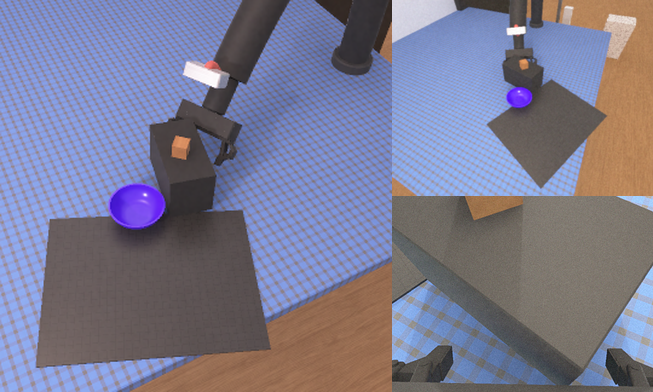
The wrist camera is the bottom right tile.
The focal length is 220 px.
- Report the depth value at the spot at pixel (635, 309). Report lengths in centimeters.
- Close to 16.8 centimetres.
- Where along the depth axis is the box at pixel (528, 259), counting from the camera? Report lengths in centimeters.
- Depth: 8.9 centimetres.
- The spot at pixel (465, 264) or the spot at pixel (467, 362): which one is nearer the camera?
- Should be the spot at pixel (465, 264).
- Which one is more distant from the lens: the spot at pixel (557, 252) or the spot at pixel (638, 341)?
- The spot at pixel (638, 341) is further.
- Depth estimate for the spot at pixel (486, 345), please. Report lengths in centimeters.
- The camera is 16.6 centimetres from the spot at pixel (486, 345).
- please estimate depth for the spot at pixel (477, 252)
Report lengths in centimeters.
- Close to 9.3 centimetres.
